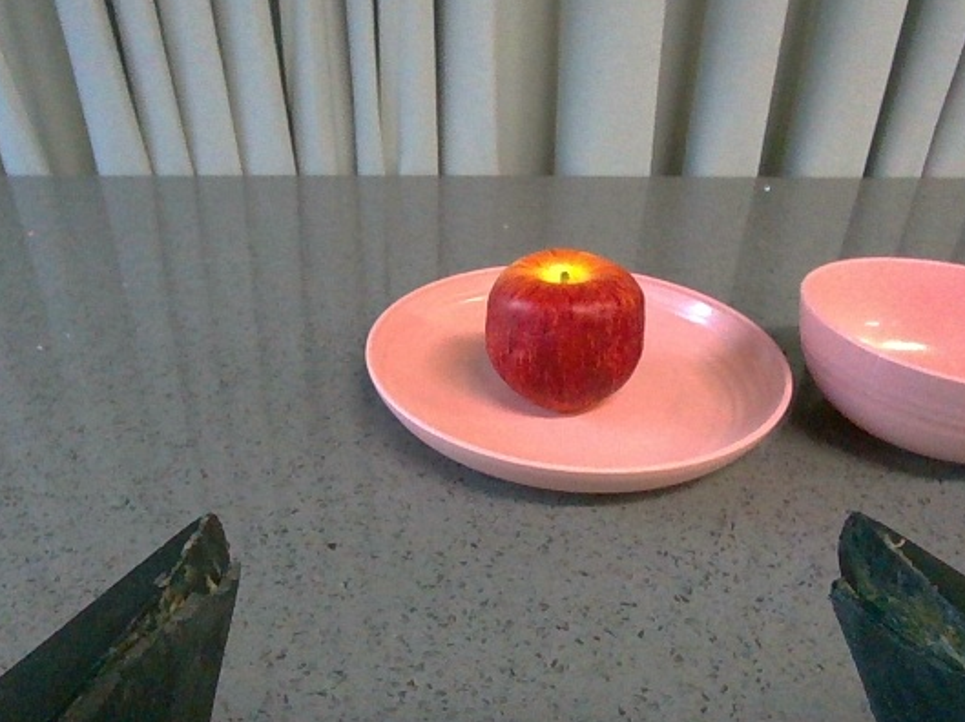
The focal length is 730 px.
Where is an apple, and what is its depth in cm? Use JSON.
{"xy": [562, 319], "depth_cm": 29.8}
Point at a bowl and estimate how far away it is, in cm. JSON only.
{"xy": [920, 347], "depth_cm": 37.3}
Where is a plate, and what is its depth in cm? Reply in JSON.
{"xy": [708, 389], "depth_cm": 35.1}
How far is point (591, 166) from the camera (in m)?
0.72
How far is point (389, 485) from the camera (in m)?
0.30
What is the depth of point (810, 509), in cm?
28.6
